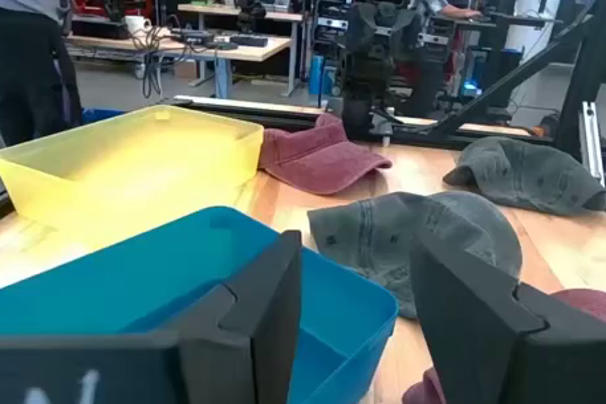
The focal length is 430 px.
Is the blue bin at pixel (101,294) positioned to the left or right of the gripper in this frame?

Left

State the lateral offset of the grey hat at pixel (363,231) with respect to the gripper tips. Roughly is fine. Spell it out.

Three centimetres to the right

Give me the depth of the grey hat at pixel (363,231). Roughly is fine. Spell it out.

Forty-two centimetres

